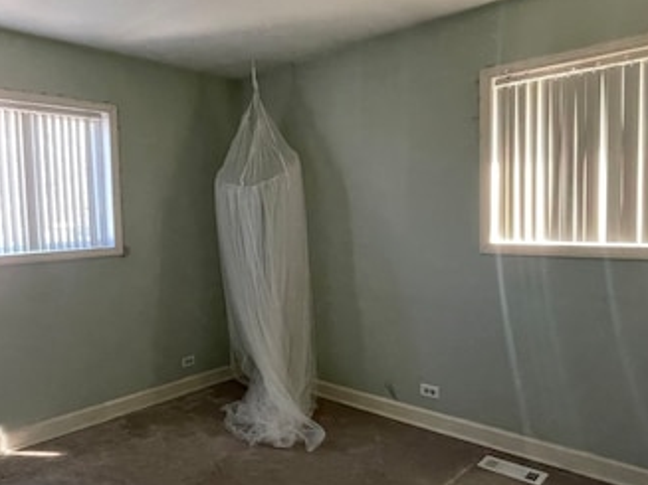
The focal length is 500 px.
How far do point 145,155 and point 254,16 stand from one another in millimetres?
1229

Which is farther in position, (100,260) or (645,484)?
(100,260)

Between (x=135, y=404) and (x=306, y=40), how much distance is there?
8.56 feet

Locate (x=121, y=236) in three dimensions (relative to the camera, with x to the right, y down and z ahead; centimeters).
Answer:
(-136, -4, 313)

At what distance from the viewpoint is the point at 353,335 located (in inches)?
134

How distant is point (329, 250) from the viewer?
346cm

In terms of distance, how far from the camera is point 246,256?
10.2 feet

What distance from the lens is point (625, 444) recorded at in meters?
2.59

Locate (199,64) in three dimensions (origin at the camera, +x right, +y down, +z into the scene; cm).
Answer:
(-90, -125, 340)

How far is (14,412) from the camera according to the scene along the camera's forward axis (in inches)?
102

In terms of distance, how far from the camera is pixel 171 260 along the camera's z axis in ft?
11.4

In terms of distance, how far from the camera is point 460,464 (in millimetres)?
2707

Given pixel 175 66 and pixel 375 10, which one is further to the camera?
pixel 175 66

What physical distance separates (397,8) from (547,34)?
732 mm

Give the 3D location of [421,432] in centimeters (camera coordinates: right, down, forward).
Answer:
(53, 111, 306)

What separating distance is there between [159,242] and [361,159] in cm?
149

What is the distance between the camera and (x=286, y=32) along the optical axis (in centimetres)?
290

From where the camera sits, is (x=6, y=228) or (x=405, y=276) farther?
(x=405, y=276)

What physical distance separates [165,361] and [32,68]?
209 centimetres

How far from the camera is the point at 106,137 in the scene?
3031 millimetres

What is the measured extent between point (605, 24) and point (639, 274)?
1.14 meters
